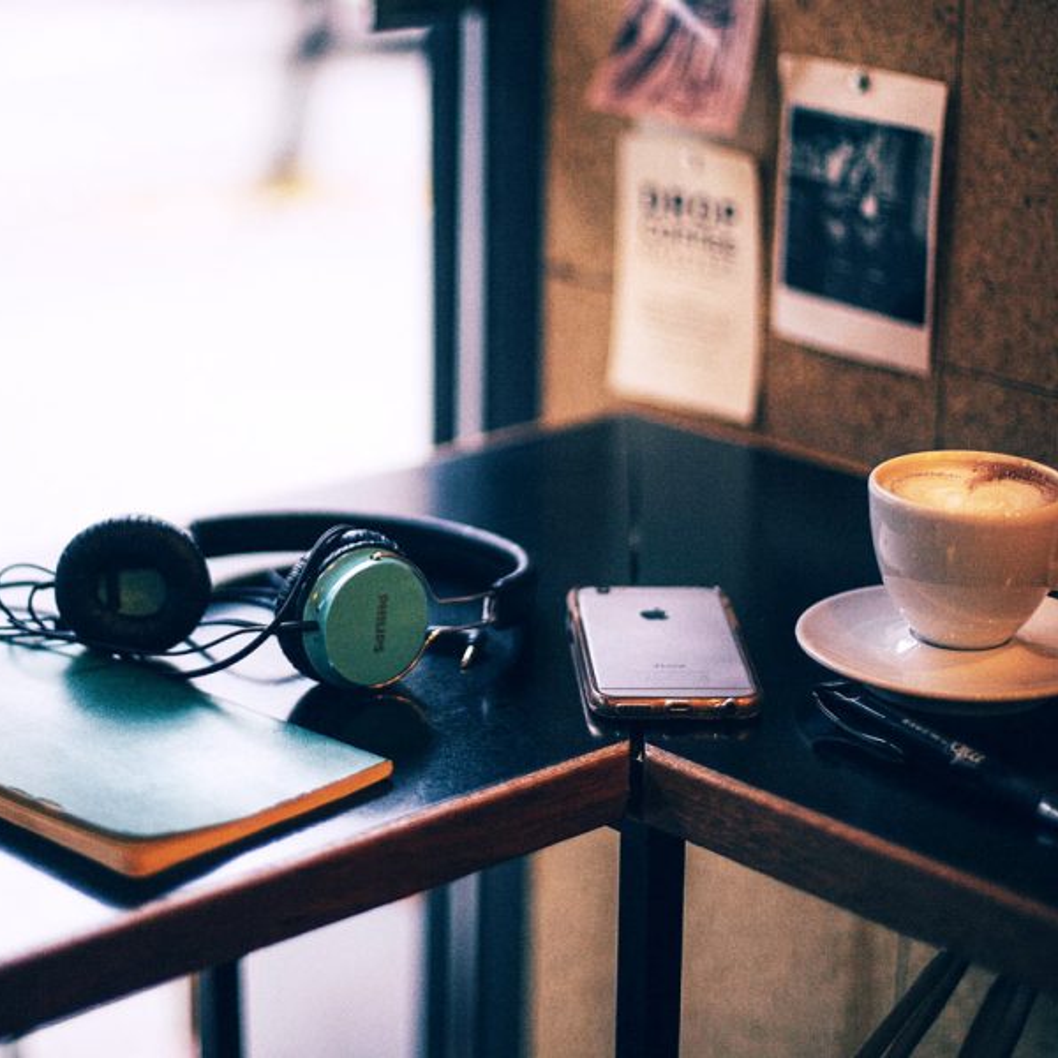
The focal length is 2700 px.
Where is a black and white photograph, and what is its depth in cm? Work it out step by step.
Pixel: (856, 212)
Edge pixels: (852, 67), (859, 360)
Size in the image = √((859 - 852)² + (360 - 67)²) = 293 px
Real size ≈ 14.4 cm
Depth = focal length · real size / size in the image = 2700 · 14.4 / 293 = 132.7 cm
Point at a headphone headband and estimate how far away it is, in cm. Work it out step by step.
Pixel: (406, 533)
Edge pixels: (193, 522), (531, 570)
Size in the image = √((531 - 193)² + (570 - 522)²) = 341 px
Real size ≈ 15.5 cm
Depth = focal length · real size / size in the image = 2700 · 15.5 / 341 = 122.7 cm
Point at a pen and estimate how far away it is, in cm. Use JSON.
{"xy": [947, 755], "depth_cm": 101.5}
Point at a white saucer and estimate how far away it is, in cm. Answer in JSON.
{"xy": [960, 672], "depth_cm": 106.1}
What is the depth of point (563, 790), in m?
1.04
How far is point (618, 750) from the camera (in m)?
1.05
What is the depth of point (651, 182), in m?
1.46
